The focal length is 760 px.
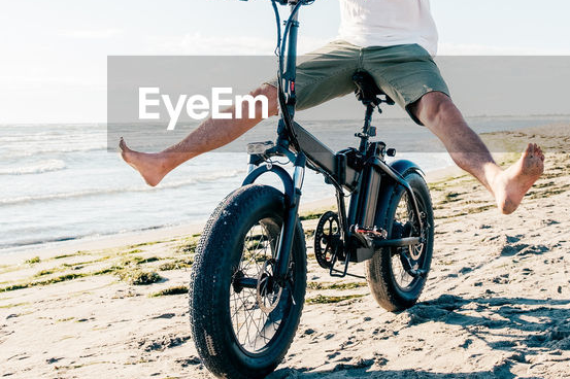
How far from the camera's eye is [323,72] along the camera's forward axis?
3793 millimetres

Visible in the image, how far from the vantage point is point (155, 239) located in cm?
897

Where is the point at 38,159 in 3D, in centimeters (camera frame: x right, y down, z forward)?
(-765, -99, 2382)

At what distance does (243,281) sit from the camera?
3216 millimetres

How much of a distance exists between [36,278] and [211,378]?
3808 millimetres

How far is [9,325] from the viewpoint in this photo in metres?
4.91

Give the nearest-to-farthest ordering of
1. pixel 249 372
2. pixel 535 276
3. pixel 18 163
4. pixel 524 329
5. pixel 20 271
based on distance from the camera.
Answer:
pixel 249 372
pixel 524 329
pixel 535 276
pixel 20 271
pixel 18 163

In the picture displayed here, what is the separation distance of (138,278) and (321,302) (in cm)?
185

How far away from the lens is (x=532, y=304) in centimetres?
432

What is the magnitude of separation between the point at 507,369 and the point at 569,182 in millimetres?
7874

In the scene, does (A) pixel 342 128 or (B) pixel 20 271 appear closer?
(B) pixel 20 271

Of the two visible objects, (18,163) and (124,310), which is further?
(18,163)

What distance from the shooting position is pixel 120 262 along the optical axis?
23.7ft

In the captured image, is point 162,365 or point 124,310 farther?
point 124,310

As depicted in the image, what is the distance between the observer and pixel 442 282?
506cm

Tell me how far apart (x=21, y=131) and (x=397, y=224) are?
47.4 meters

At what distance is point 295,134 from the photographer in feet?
11.3

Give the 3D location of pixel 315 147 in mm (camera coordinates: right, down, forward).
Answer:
(147, -199, 3549)

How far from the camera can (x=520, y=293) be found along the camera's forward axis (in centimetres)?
459

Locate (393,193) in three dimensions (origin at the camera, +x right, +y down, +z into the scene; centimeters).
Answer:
(59, 1, 415)

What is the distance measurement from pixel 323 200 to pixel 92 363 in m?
8.41

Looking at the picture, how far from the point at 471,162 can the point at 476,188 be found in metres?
7.40

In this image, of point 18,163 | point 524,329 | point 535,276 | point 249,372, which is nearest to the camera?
point 249,372
